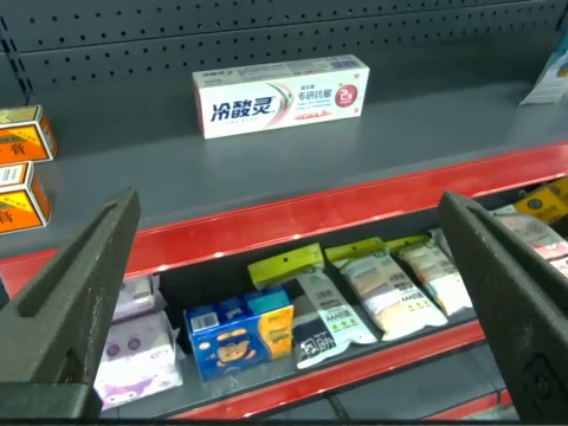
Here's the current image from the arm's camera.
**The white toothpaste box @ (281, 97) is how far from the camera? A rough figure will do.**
~419 mm.

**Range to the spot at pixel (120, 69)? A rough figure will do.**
~523 mm.

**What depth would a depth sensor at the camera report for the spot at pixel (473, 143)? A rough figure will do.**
~423 mm.

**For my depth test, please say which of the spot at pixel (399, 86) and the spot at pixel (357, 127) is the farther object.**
The spot at pixel (399, 86).

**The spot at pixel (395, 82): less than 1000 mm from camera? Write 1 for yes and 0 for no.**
1

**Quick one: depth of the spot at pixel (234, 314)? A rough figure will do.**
~572 mm.

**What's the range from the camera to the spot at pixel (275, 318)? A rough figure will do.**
~589 mm.

